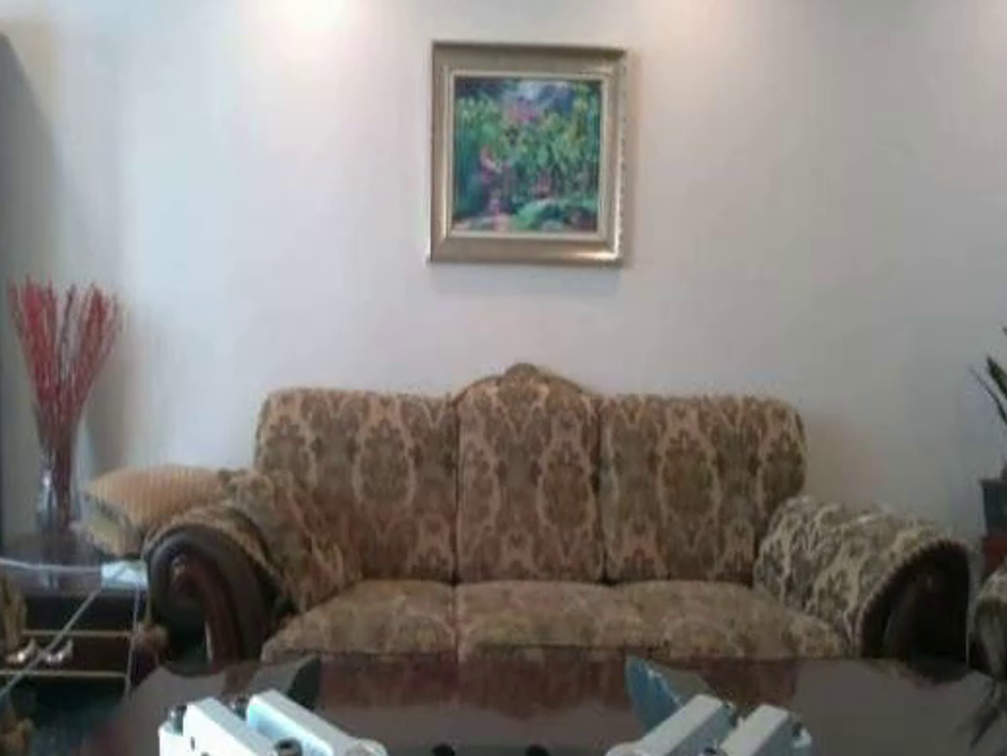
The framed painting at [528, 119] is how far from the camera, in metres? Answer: The camera is 2.620 metres from the framed painting at [528, 119].
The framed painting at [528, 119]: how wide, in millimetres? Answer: About 795 millimetres.
